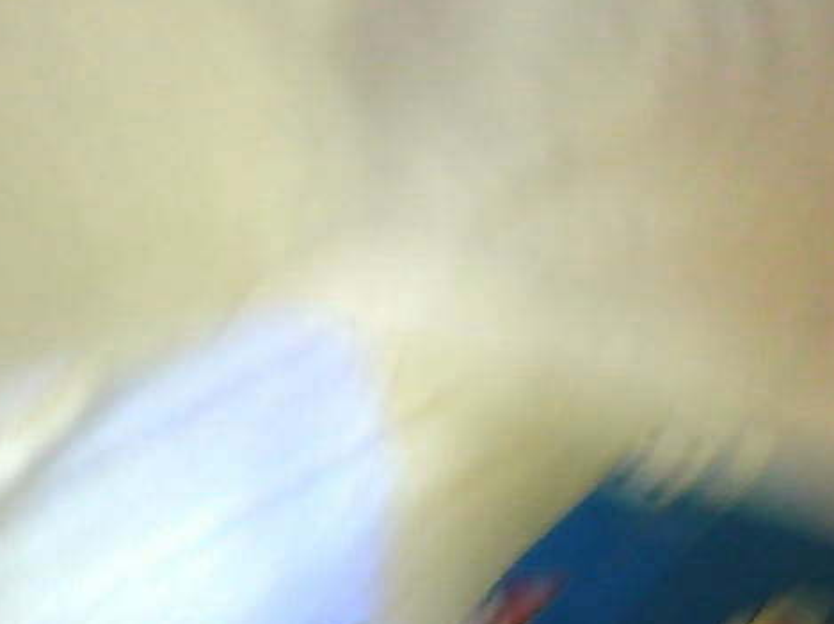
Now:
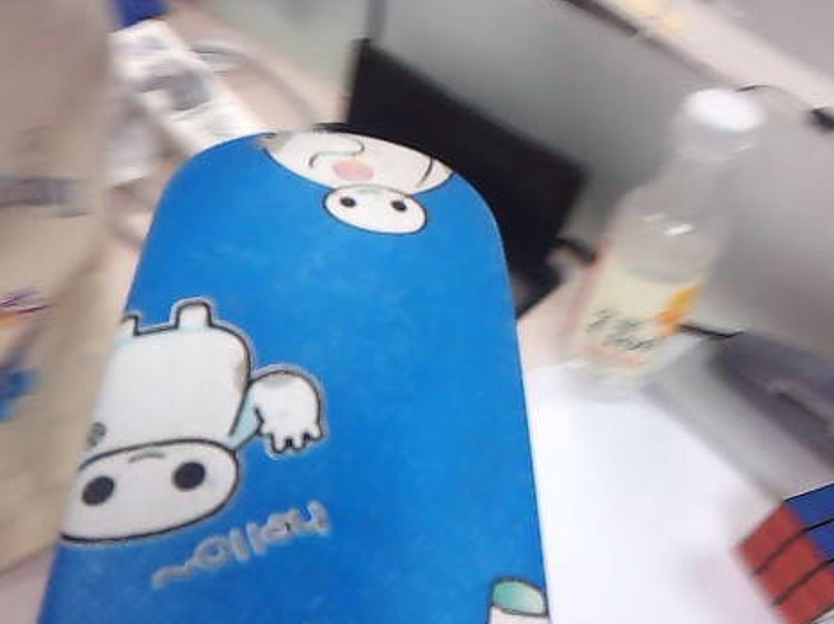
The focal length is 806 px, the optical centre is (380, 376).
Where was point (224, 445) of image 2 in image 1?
moved
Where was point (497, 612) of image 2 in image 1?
moved
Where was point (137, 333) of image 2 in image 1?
moved
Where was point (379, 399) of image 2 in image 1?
moved
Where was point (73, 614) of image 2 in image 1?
moved
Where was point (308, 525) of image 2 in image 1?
moved
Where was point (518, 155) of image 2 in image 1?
out of view
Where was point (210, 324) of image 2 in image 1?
moved
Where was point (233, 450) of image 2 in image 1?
moved
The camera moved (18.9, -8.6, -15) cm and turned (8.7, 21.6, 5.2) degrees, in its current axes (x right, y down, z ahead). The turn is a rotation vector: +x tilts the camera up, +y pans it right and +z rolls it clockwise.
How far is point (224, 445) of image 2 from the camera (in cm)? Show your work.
Match in image 1: it moved, so can't triangulate
Depth by eye ≈ 8.6 cm
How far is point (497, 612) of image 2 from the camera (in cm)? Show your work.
Match in image 1: it moved, so can't triangulate
Depth by eye ≈ 8.2 cm
